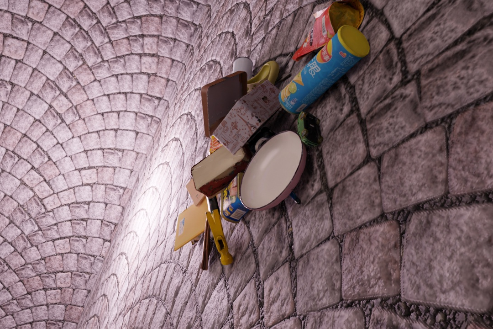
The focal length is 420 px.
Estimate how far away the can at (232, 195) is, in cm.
104.8
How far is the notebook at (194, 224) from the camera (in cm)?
130.0
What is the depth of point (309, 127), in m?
0.831
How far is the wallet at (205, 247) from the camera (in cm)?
113.5
